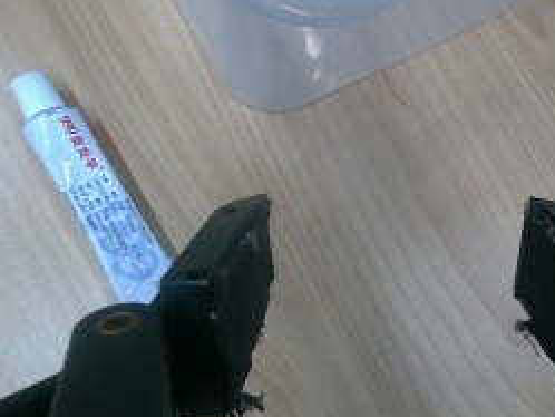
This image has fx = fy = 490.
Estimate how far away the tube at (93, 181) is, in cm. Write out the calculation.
Real span ~ 2.0 cm
Edges: (65, 199), (112, 170)
Apparent span = sqrt((112 - 65)**2 + (199 - 170)**2) = 55 px
Distance = focal length * real span / apparent span = 490 * 2.0 / 55 = 17.8 cm
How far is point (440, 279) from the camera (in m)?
0.23
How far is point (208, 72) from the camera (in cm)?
21.4
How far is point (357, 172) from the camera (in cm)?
22.5
